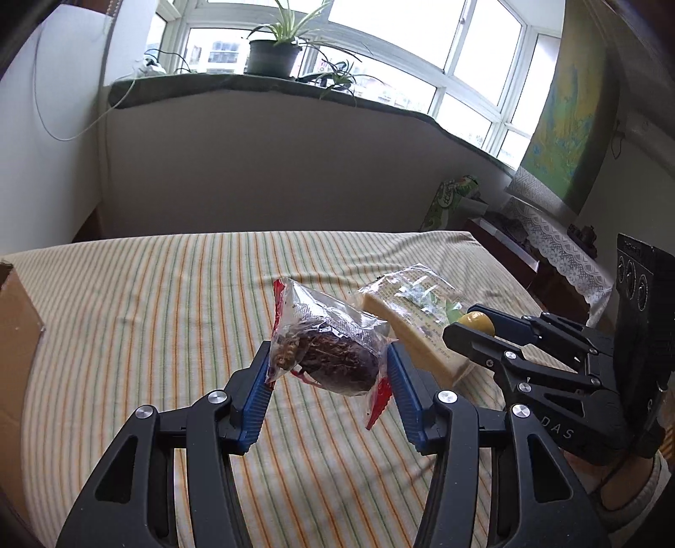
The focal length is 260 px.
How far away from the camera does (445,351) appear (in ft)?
0.573

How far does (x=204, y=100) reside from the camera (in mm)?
431

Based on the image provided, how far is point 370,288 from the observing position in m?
0.217

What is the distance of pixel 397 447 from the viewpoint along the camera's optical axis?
14.0 cm

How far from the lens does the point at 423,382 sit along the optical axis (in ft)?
0.276

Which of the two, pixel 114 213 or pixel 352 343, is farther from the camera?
pixel 114 213

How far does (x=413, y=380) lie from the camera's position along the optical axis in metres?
0.084

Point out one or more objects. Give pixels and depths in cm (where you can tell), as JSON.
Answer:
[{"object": "striped bedcover", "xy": [147, 304], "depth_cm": 17.0}, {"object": "dark cabinet", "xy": [506, 249], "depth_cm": 69.4}, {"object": "open cardboard box", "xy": [16, 320]}]

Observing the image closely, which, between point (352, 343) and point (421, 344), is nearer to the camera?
point (352, 343)

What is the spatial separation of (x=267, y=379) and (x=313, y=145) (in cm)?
63.9

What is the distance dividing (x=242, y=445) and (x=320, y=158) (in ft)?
2.243

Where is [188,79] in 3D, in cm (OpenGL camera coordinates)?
(-32.3, 45.0, -38.1)

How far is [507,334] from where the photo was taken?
151mm

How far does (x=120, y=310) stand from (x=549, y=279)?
1.469 meters

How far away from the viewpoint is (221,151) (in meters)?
0.530

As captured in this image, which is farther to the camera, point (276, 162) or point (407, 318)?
point (276, 162)

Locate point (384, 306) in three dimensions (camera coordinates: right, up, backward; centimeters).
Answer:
(4.1, -2.0, -20.2)

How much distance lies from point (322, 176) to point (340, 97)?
0.228 metres
